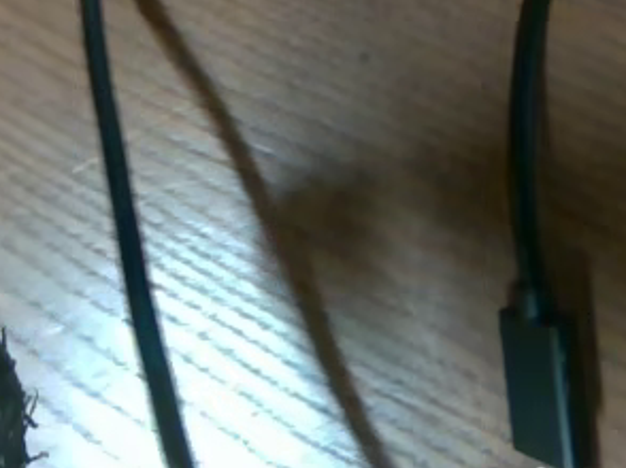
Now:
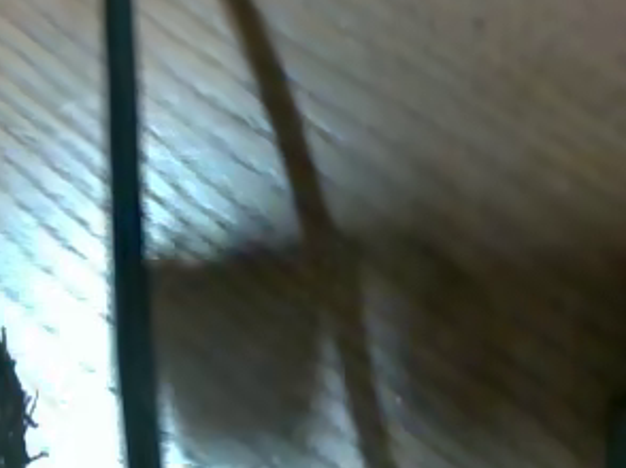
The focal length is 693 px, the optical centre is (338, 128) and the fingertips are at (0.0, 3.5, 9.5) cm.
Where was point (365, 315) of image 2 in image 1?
[316, 282]
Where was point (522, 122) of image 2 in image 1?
[407, 123]
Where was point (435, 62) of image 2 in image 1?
[336, 90]
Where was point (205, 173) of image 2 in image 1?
[184, 198]
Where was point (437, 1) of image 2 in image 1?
[331, 44]
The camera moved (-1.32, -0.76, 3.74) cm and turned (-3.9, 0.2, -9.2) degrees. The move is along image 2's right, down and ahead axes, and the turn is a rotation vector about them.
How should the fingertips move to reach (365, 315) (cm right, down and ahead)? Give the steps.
Same point in image 1: (316, 282)
Lens distortion: small
Corrected for the turn = (316, 282) rotated by (3.9, -0.2, 9.2) degrees = (294, 228)
Shift in y = 228 - 315 = -87 px
Pixels from centre = 228 - 128 = 100 px
Depth = (focal length · move down - pixels from centre · move ahead) / shift = (693 · (-0.76) - 100 · 3.74) / (-87) = (-526.68 - 374) / (-87) = -900.68 / (-87) = 10.4 cm
Right of the camera = (x - centre x) · depth / focal length = (365 - 338) · 10.4 / 693 = 0.4 cm
Down from the camera = (y - centre y) · depth / focal length = (315 - 128) · 10.4 / 693 = 2.8 cm
From the fingertips = (right, down, depth) - fingertips = (0.4, 2.8, 10.4) - (0.0, 3.5, 9.5) = (0.4, -0.7, 0.9) cm
Is that point where the fingertips would close? maybe
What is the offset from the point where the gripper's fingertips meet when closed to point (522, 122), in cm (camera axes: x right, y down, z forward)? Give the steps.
Same point in image 1: (407, 123)
Lens distortion: small
Corrected for the turn = (407, 123) rotated by (3.9, -0.2, 9.2) degrees = (408, 87)
Shift in x = 408 - 522 = -114 px
Pixels from centre = 408 - 338 = 70 px
Depth = (focal length · move right - pixels from centre · move ahead) / shift = (693 · (-1.32) - 70 · 3.74) / (-114) = (-914.76 - 261.8) / (-114) = -1176.56 / (-114) = 10.3 cm
Right of the camera = (x - centre x) · depth / focal length = (522 - 338) · 10.3 / 693 = 2.7 cm
Down from the camera = (y - centre y) · depth / focal length = (122 - 128) · 10.3 / 693 = -0.1 cm
From the fingertips = (right, down, depth) - fingertips = (2.7, -0.1, 10.3) - (0.0, 3.5, 9.5) = (2.7, -3.6, 0.8) cm
Is that point where the fingertips would close? no
